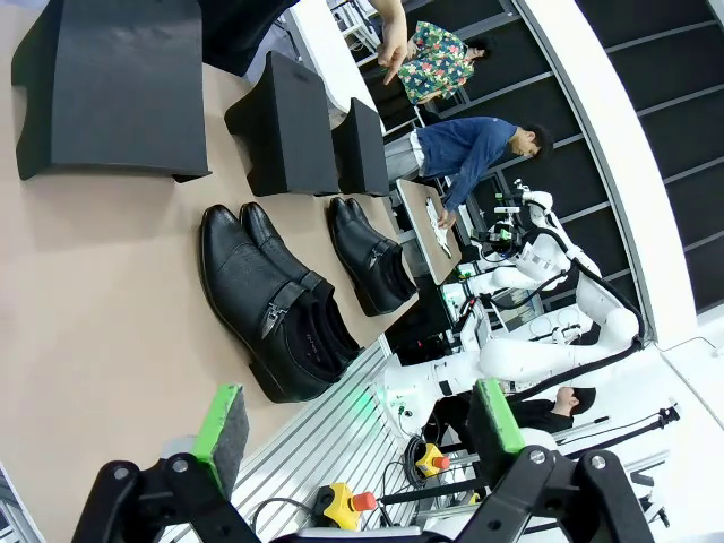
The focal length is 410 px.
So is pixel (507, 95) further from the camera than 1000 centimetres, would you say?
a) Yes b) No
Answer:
b
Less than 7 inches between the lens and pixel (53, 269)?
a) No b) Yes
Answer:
a
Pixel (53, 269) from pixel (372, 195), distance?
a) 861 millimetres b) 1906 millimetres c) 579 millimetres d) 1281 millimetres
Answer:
a
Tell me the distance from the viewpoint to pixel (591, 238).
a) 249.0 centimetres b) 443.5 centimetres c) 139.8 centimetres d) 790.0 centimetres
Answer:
b
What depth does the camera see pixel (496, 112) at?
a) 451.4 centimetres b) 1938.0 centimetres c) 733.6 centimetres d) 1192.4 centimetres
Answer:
a
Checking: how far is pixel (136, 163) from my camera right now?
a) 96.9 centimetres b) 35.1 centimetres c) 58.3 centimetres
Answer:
b
